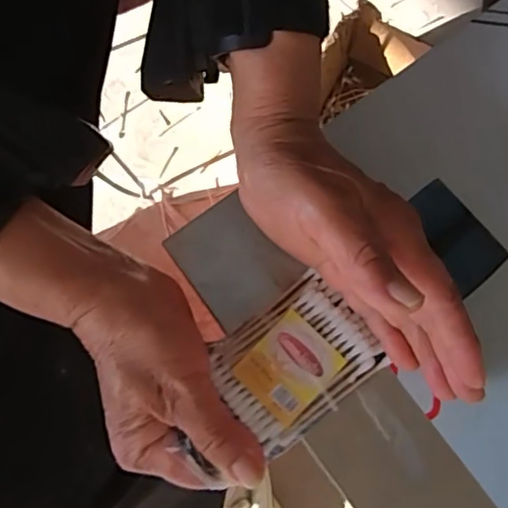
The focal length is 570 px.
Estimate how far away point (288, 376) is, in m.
0.281
